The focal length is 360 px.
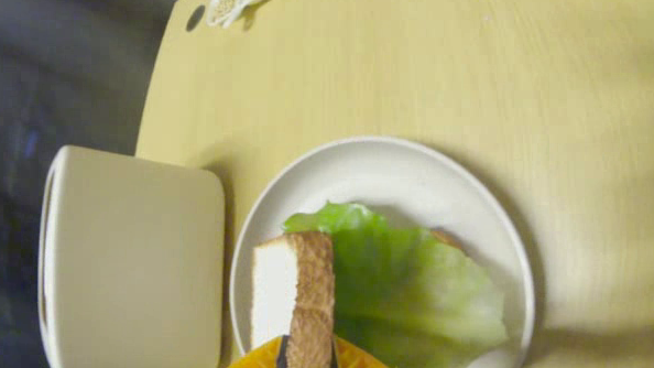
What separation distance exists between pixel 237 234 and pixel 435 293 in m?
0.21

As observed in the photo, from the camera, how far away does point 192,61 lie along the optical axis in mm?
476

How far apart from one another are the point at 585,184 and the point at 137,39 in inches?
34.48

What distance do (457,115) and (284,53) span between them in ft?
0.65

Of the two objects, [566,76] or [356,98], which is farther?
[356,98]

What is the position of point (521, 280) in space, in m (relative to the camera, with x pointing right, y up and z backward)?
(0.093, -0.051, -0.149)

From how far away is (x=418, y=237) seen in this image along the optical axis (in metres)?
0.18

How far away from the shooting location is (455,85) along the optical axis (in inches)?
8.41

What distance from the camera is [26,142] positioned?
22.44 inches

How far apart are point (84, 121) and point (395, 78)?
71.5 centimetres

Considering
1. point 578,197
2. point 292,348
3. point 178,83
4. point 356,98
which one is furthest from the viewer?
point 178,83

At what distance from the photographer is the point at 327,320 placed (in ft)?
0.40

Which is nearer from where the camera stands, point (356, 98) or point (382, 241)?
point (382, 241)

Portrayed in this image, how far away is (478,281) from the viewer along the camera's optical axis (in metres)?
0.16

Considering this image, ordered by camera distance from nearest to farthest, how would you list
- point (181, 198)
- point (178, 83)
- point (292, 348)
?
point (292, 348), point (181, 198), point (178, 83)

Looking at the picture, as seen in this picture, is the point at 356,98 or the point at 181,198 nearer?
the point at 356,98

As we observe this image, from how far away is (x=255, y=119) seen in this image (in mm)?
340

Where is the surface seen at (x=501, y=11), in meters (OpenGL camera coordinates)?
(0.118, 0.134, -0.197)

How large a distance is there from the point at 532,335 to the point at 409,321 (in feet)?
0.24

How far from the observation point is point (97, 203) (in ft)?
0.77

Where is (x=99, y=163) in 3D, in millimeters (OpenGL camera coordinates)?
(-176, 21, -242)

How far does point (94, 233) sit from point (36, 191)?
1.905 feet

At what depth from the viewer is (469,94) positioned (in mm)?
207
